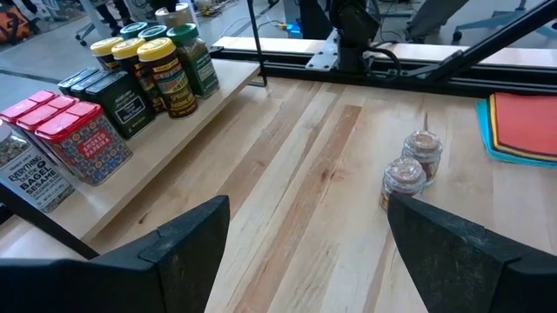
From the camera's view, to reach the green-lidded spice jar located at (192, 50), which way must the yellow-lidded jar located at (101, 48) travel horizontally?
Right.
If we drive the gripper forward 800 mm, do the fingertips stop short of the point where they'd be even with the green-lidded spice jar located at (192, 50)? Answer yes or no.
No.
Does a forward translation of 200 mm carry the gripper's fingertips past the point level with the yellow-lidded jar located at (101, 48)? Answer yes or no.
No.
